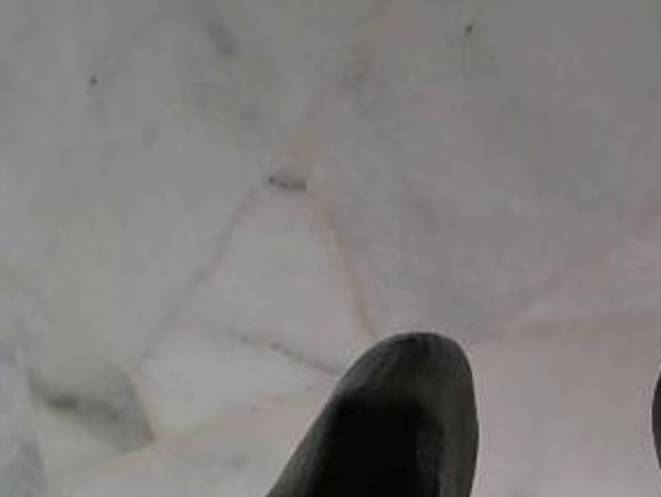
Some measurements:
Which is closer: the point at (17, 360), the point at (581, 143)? The point at (581, 143) is closer to the camera.
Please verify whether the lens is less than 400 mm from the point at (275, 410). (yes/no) No
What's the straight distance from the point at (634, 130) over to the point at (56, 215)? It's about 488 mm.
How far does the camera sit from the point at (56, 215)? Estimated at 850 mm.
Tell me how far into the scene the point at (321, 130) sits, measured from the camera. Roughly 759 mm.
